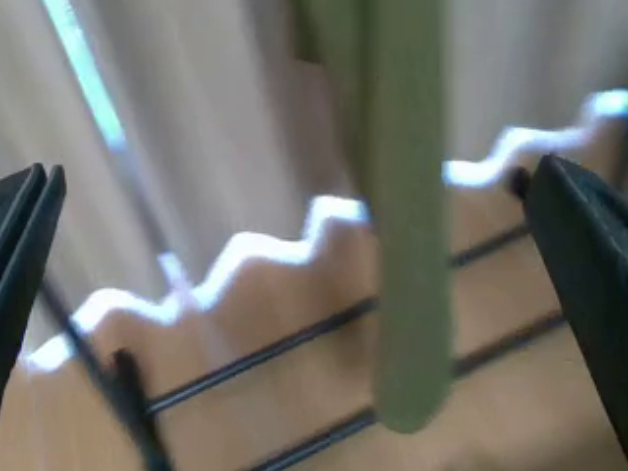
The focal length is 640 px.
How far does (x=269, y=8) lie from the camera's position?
74.2 cm

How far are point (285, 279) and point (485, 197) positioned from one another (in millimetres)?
376

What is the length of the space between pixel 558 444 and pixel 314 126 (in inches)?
20.80

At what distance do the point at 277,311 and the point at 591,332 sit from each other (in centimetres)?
87.9

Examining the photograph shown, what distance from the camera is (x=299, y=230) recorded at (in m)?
1.050

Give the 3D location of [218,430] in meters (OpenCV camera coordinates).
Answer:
(-0.136, 0.277, 0.906)

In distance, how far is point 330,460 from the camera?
87.2 cm

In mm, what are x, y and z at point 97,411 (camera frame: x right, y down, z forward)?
(-325, 264, 938)

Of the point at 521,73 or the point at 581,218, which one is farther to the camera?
the point at 521,73

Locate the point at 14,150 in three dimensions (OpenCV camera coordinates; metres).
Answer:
(-0.356, -0.102, 0.724)

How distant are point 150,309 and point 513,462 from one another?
568 millimetres

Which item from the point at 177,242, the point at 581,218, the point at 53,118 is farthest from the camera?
the point at 177,242

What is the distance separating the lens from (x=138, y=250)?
91.5 cm

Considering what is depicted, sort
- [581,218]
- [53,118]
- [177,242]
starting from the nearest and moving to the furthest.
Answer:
[581,218] < [53,118] < [177,242]

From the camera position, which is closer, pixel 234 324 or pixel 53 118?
pixel 53 118

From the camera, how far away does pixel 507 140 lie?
3.562 ft

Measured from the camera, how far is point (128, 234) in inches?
35.00

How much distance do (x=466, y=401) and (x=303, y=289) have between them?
300 mm

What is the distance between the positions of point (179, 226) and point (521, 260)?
0.537 metres

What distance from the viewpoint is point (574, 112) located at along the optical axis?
110.1cm

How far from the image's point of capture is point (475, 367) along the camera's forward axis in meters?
0.939

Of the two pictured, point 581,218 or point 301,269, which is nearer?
point 581,218

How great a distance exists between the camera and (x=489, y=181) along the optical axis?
3.723 feet
